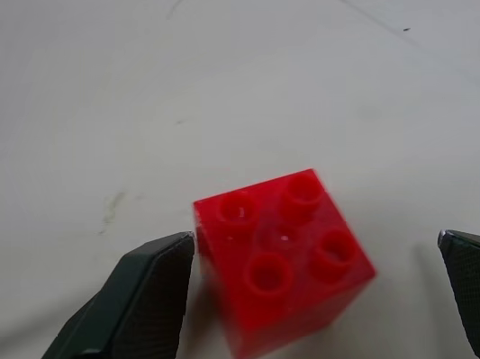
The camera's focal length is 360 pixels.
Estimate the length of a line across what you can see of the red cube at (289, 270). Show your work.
Actual size ≈ 4.0 cm
Opposite edges: (260, 182), (310, 333)
Size in the image = √((310 − 260)² + (333 − 182)²) = 159 px
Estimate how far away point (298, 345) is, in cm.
9.4
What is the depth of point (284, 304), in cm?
7.3
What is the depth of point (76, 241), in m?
0.104
